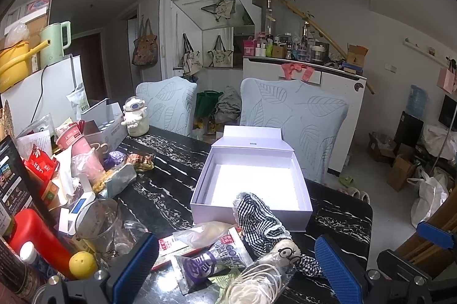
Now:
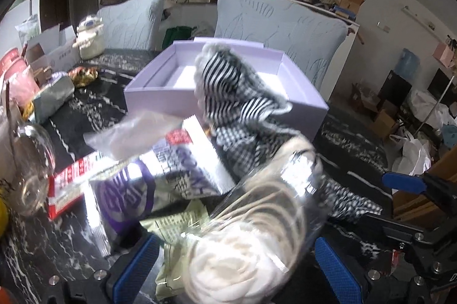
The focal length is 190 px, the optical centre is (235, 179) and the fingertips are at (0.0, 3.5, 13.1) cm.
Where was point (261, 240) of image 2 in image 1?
[261, 287]
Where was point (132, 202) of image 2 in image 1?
[205, 269]
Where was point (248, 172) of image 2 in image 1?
[260, 255]
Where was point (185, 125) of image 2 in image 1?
[230, 232]
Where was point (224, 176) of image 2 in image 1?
[248, 258]
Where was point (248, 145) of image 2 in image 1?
[260, 243]
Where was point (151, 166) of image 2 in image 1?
[214, 255]
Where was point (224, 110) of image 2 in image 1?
[248, 225]
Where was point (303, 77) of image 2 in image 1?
[302, 181]
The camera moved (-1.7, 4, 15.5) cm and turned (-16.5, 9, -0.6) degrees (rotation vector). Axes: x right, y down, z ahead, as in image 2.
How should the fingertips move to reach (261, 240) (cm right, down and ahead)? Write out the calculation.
Match in image 1: (261, 287)
Lens distortion: too large to triangulate
Estimated depth: about 9.6 cm
Right of the camera = (x - centre x) * depth / focal length = (261 - 235) * 9.6 / 190 = 1.3 cm
Down from the camera = (y - centre y) * depth / focal length = (240 - 179) * 9.6 / 190 = 3.1 cm
From the fingertips = (right, down, depth) - fingertips = (1.3, 3.1, 9.6) - (0.0, 3.5, 13.1) = (1.3, -0.4, -3.5) cm
Between the fingers? maybe
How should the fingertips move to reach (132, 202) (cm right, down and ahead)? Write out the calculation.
Match in image 1: (205, 269)
Lens distortion: too large to triangulate
Estimated depth: about 11.4 cm
Right of the camera: about -6.9 cm
Down from the camera: about 1.5 cm
From the fingertips = (right, down, depth) - fingertips = (-6.9, 1.5, 11.4) - (0.0, 3.5, 13.1) = (-6.9, -2.0, -1.7) cm
Between the fingers? no
